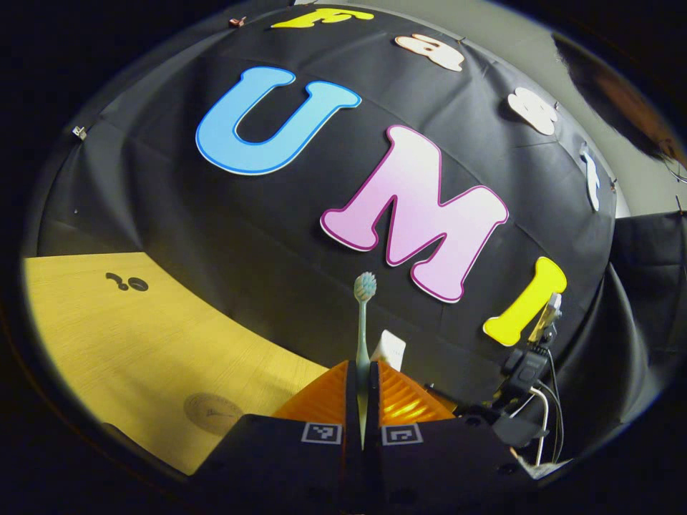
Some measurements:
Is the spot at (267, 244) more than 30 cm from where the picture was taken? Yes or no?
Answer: Yes.
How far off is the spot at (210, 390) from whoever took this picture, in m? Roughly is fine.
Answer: 0.26
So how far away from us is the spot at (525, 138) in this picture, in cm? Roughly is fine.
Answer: 40
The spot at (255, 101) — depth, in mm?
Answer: 362
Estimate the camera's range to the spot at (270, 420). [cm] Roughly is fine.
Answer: 6
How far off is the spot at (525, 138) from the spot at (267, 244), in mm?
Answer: 740
